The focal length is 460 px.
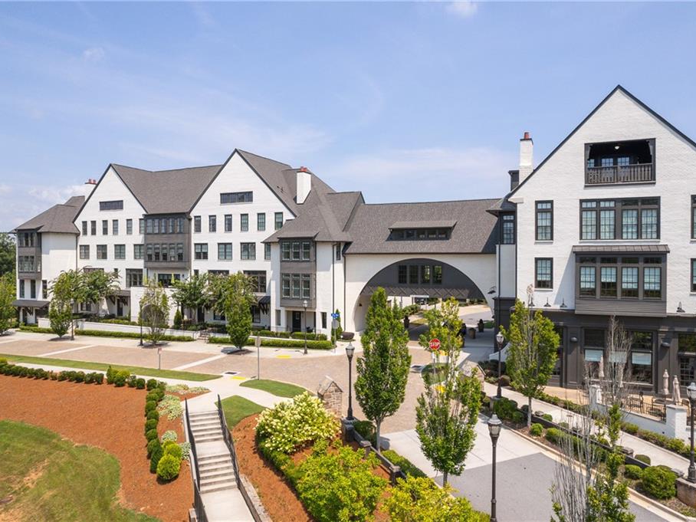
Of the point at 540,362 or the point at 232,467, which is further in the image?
the point at 540,362

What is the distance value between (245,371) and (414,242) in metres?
17.8

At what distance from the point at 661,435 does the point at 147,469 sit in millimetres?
21858

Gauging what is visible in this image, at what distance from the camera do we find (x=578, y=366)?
2674 centimetres

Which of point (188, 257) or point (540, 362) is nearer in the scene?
point (540, 362)

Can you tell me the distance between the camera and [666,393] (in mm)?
23252

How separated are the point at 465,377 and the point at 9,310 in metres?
54.0

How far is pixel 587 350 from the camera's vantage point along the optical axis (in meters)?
26.8

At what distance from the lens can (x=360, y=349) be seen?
38.9 meters

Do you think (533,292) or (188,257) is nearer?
(533,292)

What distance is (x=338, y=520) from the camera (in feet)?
41.4

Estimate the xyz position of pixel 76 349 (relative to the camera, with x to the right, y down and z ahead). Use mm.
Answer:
(-24407, 7931, 41517)

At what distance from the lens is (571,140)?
90.0ft

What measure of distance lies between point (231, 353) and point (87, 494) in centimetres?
1991

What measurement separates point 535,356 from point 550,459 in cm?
463

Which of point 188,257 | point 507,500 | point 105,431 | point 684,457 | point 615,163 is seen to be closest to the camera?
point 507,500

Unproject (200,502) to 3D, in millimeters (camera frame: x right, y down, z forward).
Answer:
(-4853, 7954, 15139)

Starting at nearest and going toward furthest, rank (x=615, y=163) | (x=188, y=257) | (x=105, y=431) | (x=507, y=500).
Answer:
1. (x=507, y=500)
2. (x=105, y=431)
3. (x=615, y=163)
4. (x=188, y=257)

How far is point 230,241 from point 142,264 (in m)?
12.7

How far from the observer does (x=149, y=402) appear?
22.6 metres

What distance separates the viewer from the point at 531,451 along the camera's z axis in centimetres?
1904

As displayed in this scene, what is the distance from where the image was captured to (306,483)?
13983mm

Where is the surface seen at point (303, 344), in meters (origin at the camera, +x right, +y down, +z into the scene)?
(-3.85, 7.20, 39.45)
